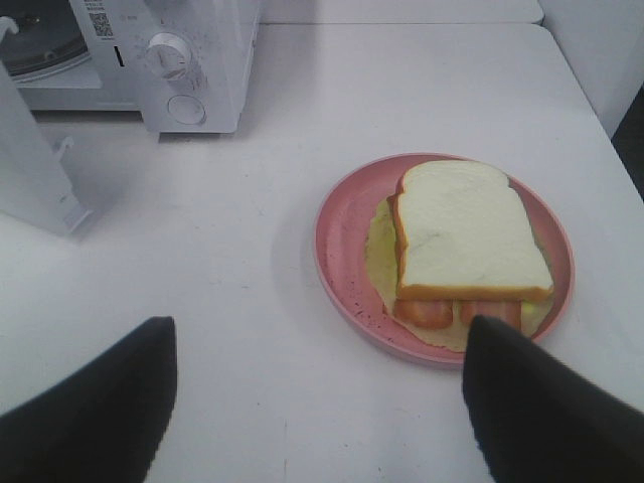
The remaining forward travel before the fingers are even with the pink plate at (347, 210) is 0.33 m.
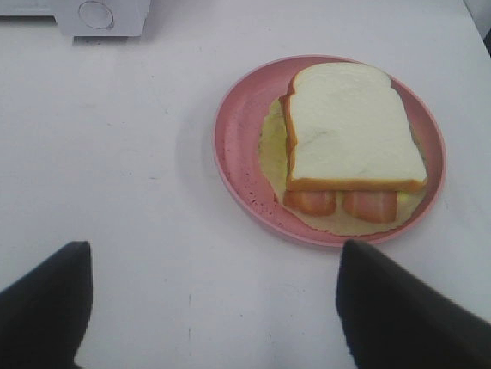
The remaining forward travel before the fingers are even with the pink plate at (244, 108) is 0.33 m.
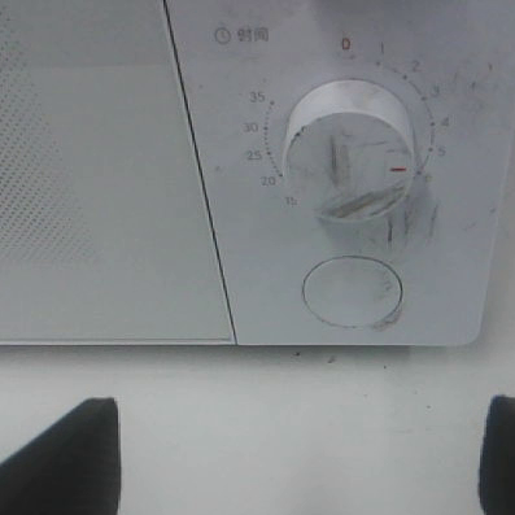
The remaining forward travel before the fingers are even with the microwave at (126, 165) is 0.10 m.
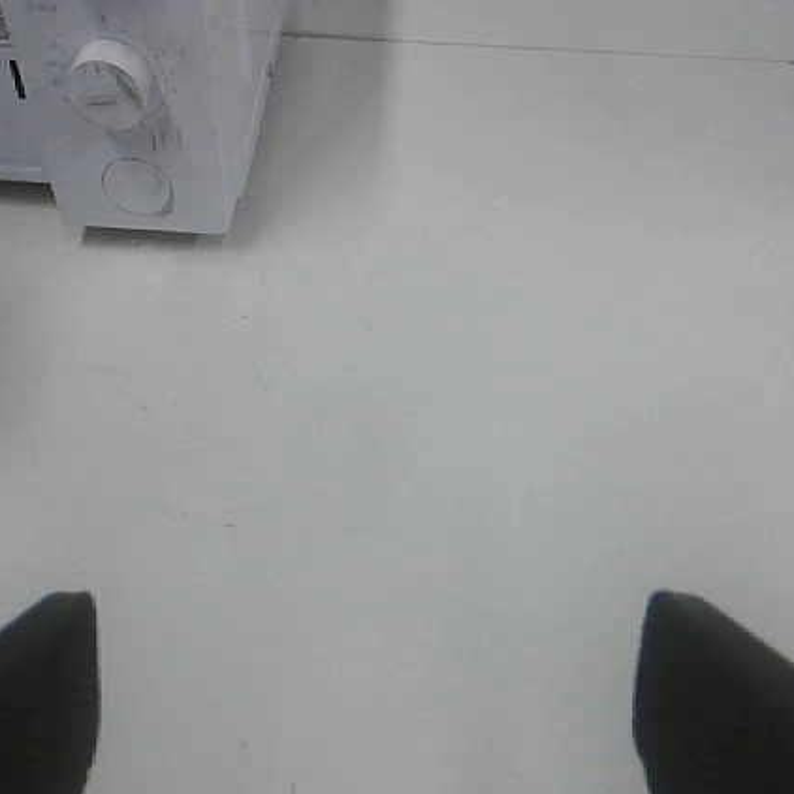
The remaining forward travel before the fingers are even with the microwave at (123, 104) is 0.36 m.
